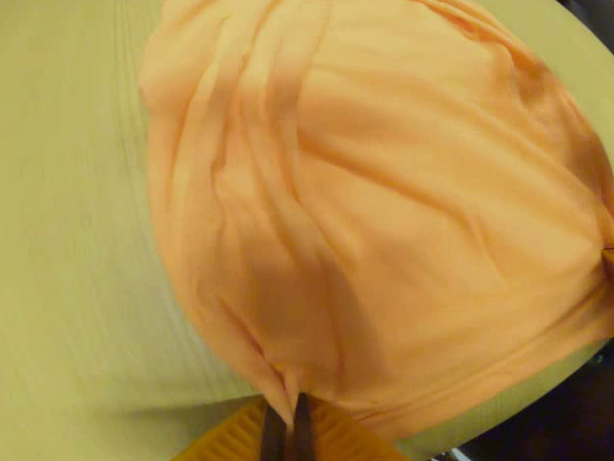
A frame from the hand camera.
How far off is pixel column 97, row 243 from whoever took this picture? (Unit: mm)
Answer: Around 133mm.
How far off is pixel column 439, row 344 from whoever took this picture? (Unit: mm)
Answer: Around 148mm.
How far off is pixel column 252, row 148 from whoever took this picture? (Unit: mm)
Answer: Around 141mm.
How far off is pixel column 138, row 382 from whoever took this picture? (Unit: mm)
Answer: Around 127mm.
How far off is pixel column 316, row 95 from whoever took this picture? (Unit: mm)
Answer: Around 149mm.
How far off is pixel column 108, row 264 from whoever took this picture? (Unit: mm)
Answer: Around 133mm.
